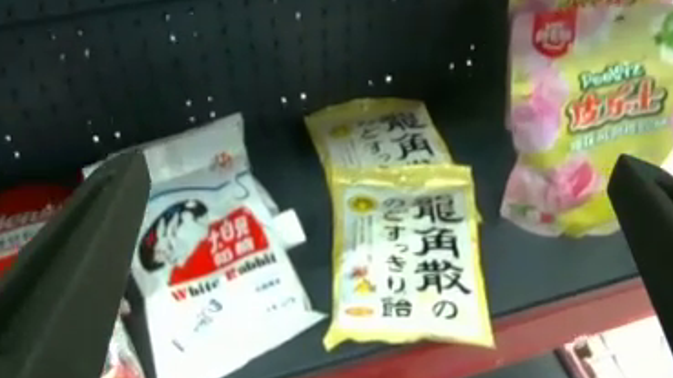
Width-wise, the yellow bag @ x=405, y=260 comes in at 12.3 cm.
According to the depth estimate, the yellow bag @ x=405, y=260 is 50.8 cm from the camera.
